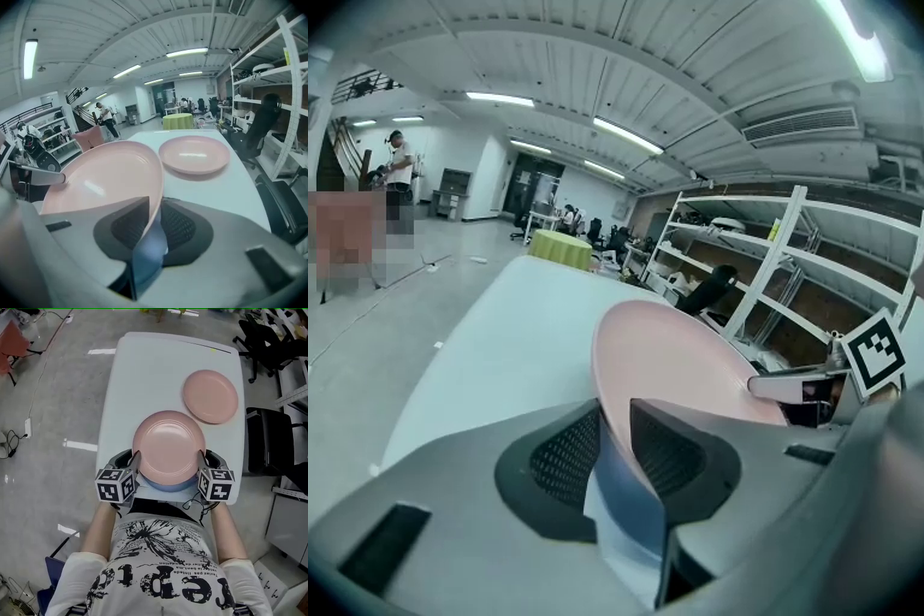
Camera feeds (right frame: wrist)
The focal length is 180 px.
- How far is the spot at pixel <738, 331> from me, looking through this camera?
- Roughly 1.46m
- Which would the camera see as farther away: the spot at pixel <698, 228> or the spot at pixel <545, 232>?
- The spot at pixel <698, 228>
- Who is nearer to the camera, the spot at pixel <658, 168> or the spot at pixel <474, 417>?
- The spot at pixel <474, 417>
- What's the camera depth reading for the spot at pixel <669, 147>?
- Roughly 2.71m
